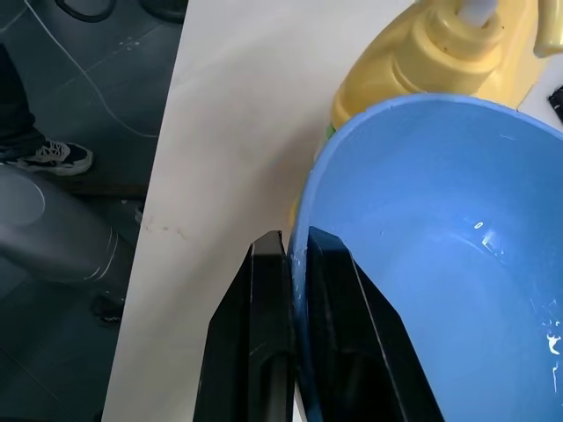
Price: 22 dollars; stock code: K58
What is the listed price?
22 dollars

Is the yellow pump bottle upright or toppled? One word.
Upright

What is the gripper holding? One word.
Bowl

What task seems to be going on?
The gripper is grasping the rim of a blue object on a pale tabletop.

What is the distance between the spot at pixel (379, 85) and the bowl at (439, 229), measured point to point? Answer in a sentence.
The straight-line distance between the spot at pixel (379, 85) and the bowl at (439, 229) is 6.2 centimeters.

